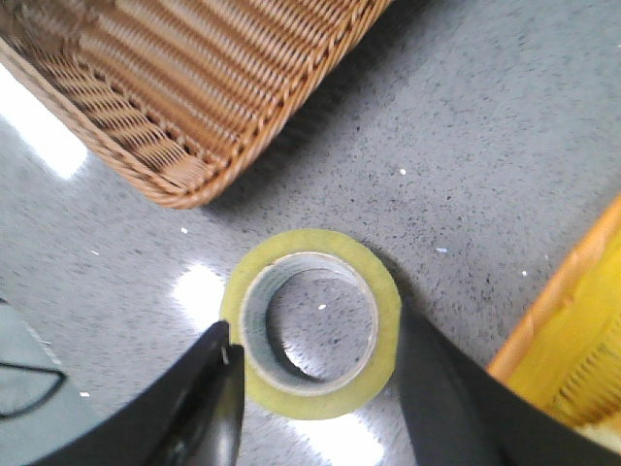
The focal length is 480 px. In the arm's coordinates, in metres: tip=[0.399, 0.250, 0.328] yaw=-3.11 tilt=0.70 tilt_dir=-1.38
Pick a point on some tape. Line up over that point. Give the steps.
Tape: at (289, 252)
Going straight down, the gripper lands at: (357, 370)
Error right in the image ≈ -0.038 m
Error up in the image ≈ 0.068 m
Image right, in the arm's axes = (cos(yaw), sin(yaw)) = (cos(-3.11), sin(-3.11)) = (-1.000, -0.032)
Image up, in the arm's axes = (-sin(yaw), cos(yaw)) = (0.032, -1.000)
Move = error right · image right + error up · image up = -0.038 · (-1.000, -0.032) + 0.068 · (0.032, -1.000) = (0.040, -0.067) m
Goal = tip + move = (0.399, 0.250) + (0.040, -0.067) = (0.439, 0.183) m
Distance to move = √(0.040² + (-0.067)²) = 0.078 m
Lined up before moving (within 0.02 m)? 0.078 ≥ 0.02, so no
